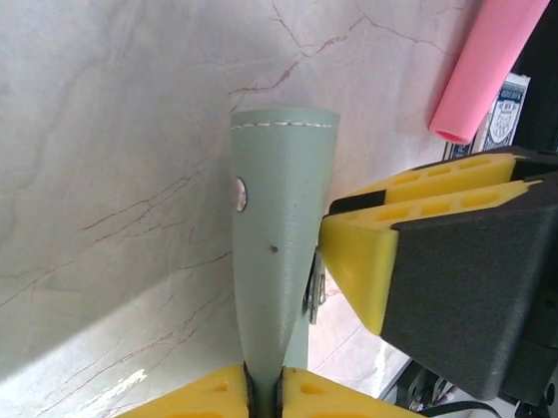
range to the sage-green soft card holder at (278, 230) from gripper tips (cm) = 4.1
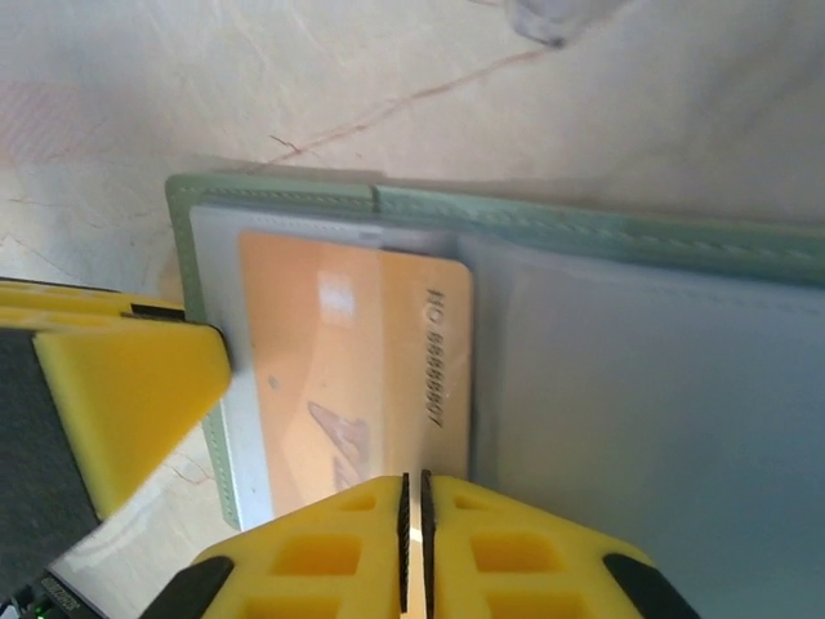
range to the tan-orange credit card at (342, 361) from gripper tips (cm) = 3.0
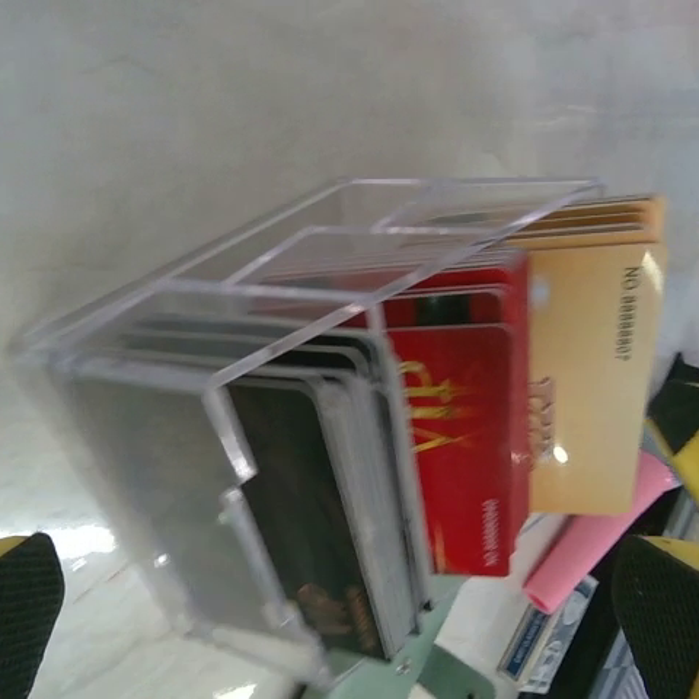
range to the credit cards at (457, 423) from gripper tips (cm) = 5.1
